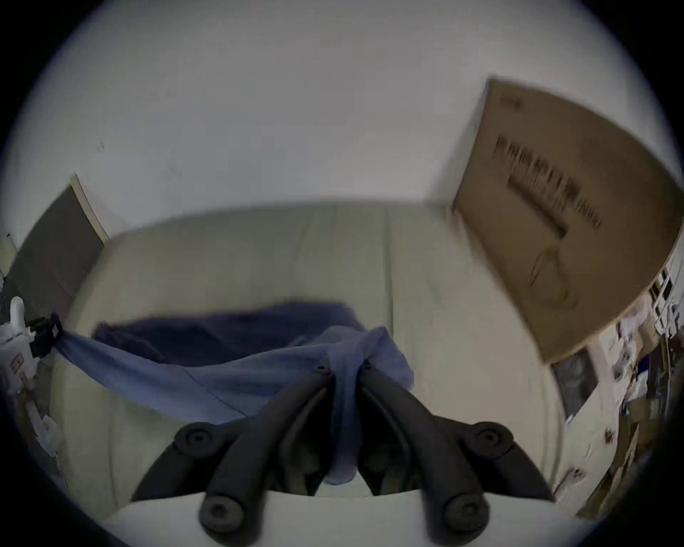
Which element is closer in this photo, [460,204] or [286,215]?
[286,215]

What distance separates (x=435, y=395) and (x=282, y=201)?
559mm

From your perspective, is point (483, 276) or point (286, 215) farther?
point (286, 215)

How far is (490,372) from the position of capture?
24.8 centimetres

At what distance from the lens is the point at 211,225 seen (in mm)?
457

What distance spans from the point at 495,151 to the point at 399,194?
33.5 centimetres

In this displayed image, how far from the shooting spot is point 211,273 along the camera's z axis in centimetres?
35.6

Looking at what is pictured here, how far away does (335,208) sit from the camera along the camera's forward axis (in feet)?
1.652

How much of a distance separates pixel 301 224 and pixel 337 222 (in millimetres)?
84

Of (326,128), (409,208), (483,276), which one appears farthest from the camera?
(409,208)

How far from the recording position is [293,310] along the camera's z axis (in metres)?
0.305

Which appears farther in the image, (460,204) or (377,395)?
(460,204)

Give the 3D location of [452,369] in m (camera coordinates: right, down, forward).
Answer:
(0.168, 0.146, 0.256)

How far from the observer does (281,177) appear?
532 mm

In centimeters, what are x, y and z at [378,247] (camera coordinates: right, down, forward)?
(7.6, -5.6, 41.6)

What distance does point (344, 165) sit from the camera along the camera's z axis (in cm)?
52.6

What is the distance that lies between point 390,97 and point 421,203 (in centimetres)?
31.4

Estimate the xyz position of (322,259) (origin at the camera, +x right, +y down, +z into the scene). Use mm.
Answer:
(-38, -28, 387)

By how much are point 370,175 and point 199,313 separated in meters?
0.560

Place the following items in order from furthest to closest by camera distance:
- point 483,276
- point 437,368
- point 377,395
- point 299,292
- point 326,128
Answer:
1. point 326,128
2. point 483,276
3. point 299,292
4. point 437,368
5. point 377,395

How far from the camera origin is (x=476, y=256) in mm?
418

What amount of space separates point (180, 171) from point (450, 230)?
803 millimetres

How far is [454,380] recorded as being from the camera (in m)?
0.245
